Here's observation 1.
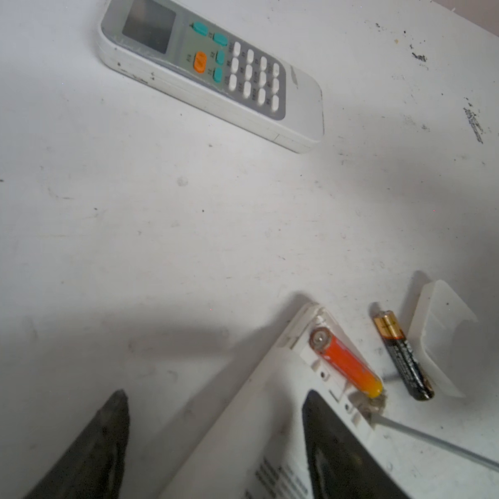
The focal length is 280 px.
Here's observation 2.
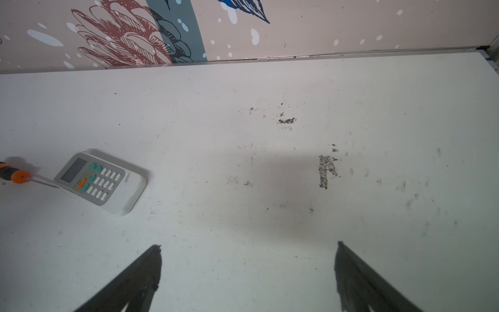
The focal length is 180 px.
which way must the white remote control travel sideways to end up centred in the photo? right
